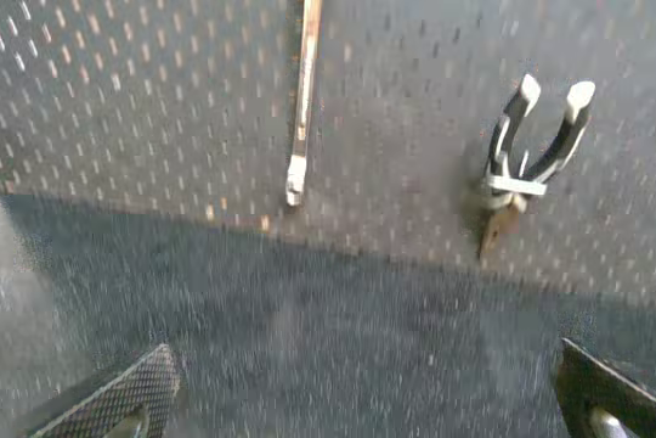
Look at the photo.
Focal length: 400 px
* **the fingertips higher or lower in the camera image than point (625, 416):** Higher.
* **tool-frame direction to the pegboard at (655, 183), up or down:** Down.
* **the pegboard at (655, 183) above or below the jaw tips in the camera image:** Above.
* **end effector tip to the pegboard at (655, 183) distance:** 34 centimeters.
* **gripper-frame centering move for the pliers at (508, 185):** Right by 10 centimeters, down by 4 centimeters.
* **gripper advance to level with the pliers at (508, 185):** 22 centimeters.
